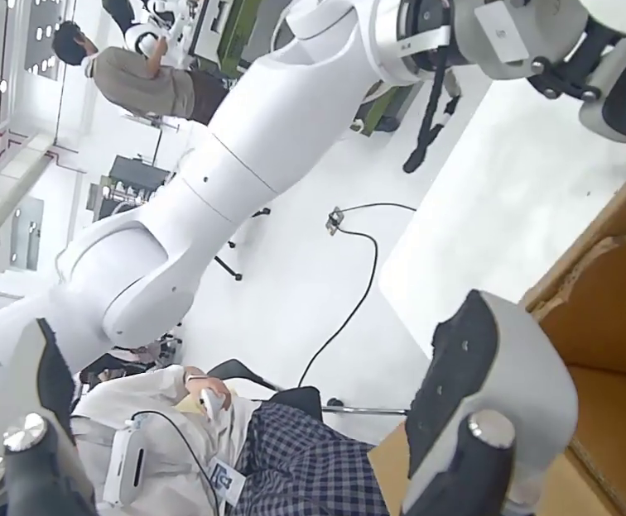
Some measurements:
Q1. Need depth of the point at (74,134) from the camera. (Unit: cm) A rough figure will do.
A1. 466 centimetres

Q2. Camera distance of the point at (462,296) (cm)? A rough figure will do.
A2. 50 centimetres

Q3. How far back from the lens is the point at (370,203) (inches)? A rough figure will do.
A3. 71 inches

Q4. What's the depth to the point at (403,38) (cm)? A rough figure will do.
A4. 29 centimetres

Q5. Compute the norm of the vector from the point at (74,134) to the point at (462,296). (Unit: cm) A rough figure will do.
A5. 545 centimetres

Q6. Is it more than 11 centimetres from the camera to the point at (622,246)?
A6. Yes

